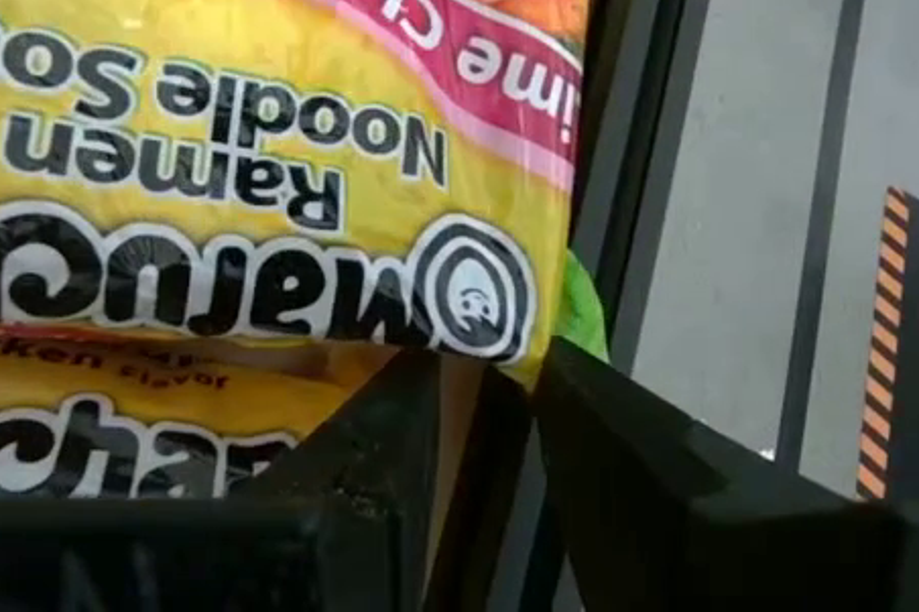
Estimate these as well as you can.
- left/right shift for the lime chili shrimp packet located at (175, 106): 38 millimeters left
